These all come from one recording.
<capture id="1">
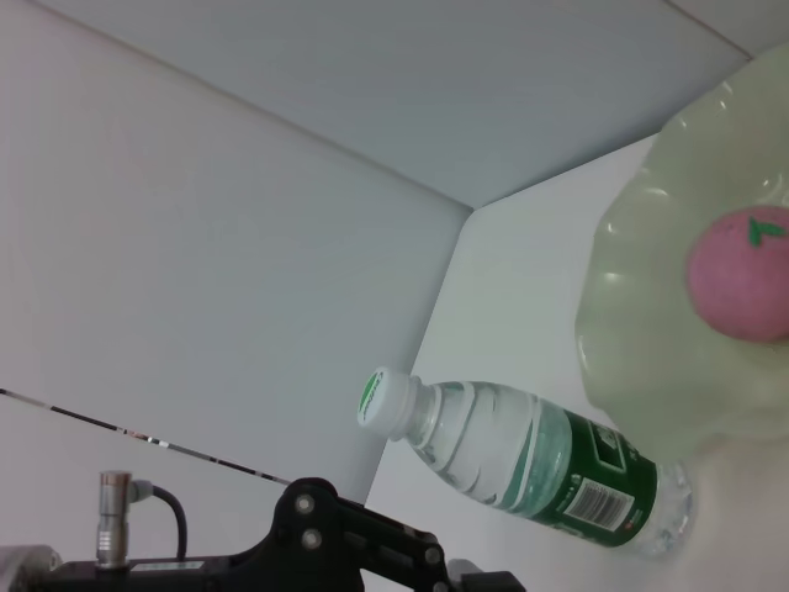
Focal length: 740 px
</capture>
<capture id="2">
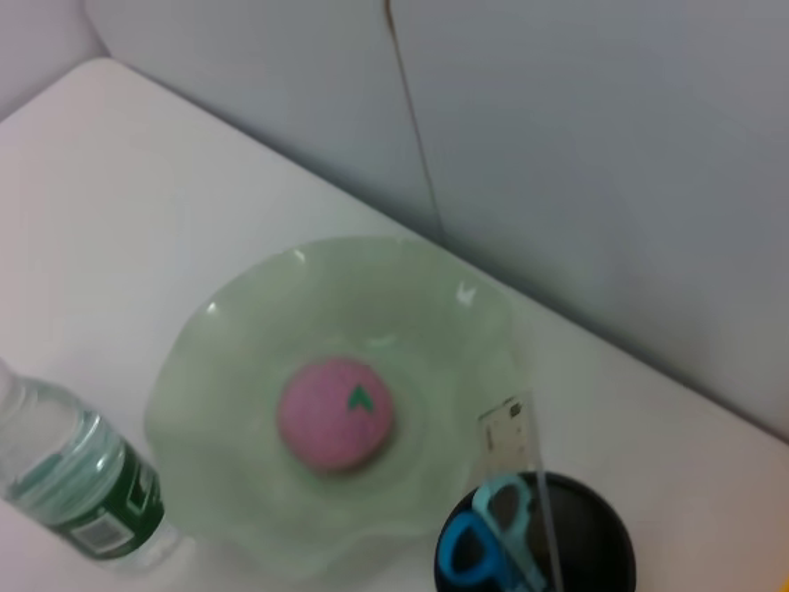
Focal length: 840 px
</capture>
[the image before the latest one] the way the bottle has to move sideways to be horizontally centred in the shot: left.
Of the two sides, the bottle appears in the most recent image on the left.
